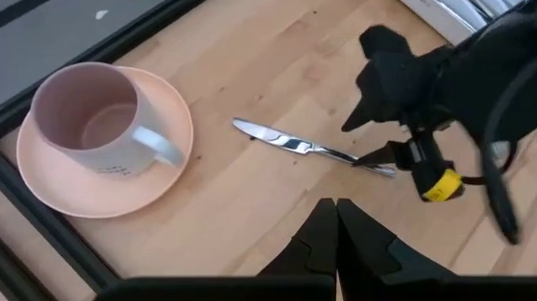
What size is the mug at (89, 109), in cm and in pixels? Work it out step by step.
Actual span ≈ 12.1 cm
Edge pixels: (64, 68), (130, 175)
Apparent span = √((130 − 64)² + (175 − 68)²) = 126 px
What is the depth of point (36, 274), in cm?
32.1
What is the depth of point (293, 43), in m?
0.450
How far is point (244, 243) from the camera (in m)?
0.360
